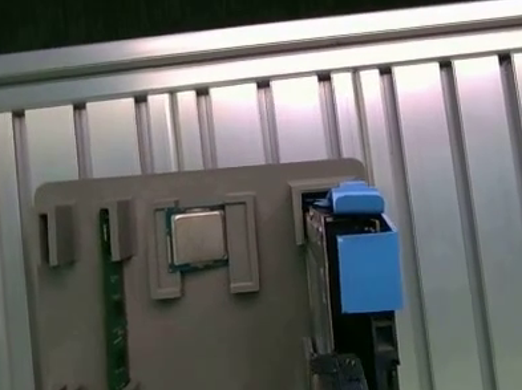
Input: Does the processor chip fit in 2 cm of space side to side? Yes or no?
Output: No
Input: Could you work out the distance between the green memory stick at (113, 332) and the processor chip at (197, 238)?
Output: 7.1 cm
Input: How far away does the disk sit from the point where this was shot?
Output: 17.4 cm
